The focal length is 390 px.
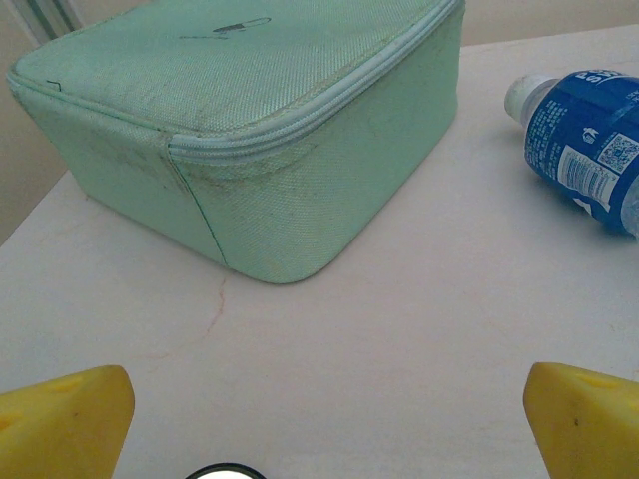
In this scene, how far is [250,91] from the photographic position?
172mm

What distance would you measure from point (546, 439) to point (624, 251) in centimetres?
14.6

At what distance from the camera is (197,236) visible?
20.7 cm

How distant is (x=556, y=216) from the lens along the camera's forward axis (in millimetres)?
211

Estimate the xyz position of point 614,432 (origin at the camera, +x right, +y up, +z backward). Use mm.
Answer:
(50, -33, -66)

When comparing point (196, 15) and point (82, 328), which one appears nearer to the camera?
point (82, 328)

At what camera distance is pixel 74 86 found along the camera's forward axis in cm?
22.3

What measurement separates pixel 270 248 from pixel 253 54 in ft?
0.34

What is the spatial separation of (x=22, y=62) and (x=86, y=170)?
0.09 m

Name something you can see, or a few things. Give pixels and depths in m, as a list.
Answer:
- blue-labelled bottle (589, 149): 0.176 m

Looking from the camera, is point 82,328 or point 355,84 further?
point 82,328

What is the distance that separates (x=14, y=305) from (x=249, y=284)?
0.477ft

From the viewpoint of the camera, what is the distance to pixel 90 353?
198 mm

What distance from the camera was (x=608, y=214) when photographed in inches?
7.04

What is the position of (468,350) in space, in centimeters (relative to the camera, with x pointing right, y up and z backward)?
(6.3, -4.8, -16.6)

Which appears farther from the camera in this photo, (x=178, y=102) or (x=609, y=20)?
(x=609, y=20)

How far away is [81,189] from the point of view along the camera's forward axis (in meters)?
0.31

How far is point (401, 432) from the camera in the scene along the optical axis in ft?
0.49
